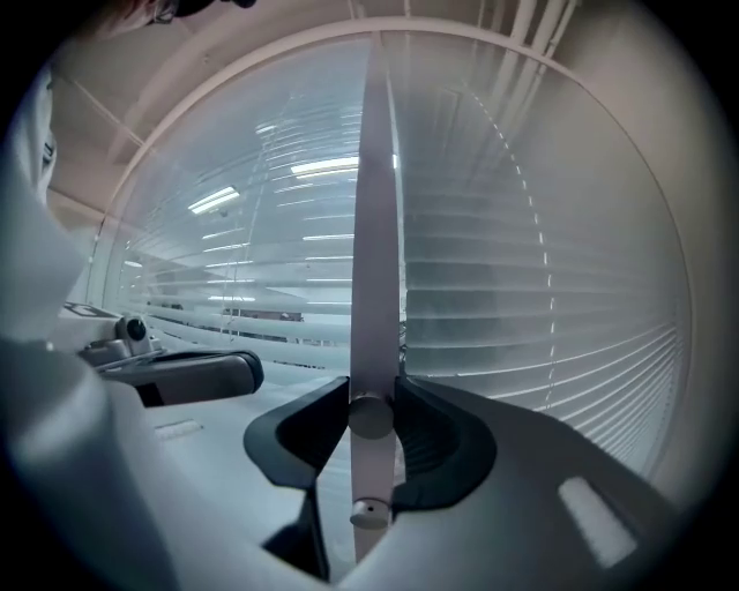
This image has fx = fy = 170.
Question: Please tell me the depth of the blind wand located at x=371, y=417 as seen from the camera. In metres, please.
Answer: 0.097 metres

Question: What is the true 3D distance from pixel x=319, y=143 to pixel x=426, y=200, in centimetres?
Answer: 18.9 centimetres

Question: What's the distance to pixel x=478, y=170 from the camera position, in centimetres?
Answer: 15.4 centimetres

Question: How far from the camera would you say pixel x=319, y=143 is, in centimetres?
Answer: 20.1 centimetres

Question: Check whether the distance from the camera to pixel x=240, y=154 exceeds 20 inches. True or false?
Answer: false

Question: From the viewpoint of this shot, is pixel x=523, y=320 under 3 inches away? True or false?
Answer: false

